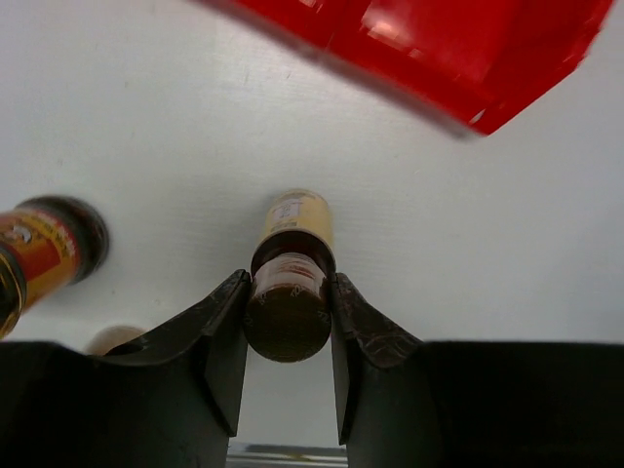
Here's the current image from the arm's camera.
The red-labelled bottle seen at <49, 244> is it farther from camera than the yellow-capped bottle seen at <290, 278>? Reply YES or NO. YES
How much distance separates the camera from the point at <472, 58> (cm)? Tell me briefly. It's about 26.2 cm away.
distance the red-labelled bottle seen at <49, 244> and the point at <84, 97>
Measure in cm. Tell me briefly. Approximately 10.8 cm.
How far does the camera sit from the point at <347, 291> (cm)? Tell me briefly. About 11.9 cm.
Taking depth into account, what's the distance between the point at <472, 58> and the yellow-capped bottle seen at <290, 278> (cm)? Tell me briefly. Roughly 23.1 cm in a straight line.
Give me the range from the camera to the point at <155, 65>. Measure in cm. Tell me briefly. Maybe 25.8 cm.
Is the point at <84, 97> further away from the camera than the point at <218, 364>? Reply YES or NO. YES
